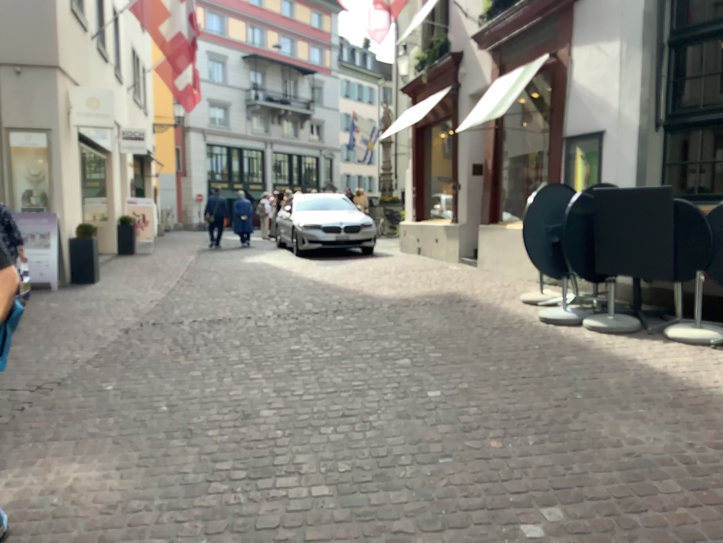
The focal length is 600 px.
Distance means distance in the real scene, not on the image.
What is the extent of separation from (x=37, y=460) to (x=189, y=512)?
1.07 meters

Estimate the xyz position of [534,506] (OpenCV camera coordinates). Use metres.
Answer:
(0.71, 0.94, 2.39)

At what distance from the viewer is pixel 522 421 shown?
10.6ft

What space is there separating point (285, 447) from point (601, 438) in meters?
1.59

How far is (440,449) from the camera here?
9.64 ft

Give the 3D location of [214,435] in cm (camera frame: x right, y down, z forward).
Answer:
(-77, 89, 327)

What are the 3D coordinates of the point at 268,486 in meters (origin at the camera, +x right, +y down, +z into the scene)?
(-0.39, 0.96, 2.68)

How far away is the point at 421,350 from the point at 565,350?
1.09 m

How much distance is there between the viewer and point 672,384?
365cm

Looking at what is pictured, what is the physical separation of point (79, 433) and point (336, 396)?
151cm

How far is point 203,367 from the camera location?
15.1 feet

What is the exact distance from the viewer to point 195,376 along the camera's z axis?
438cm

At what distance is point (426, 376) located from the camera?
4102mm

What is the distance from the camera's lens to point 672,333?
15.9ft

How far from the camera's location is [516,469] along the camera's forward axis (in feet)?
8.84

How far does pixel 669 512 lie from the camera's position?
2.30 meters
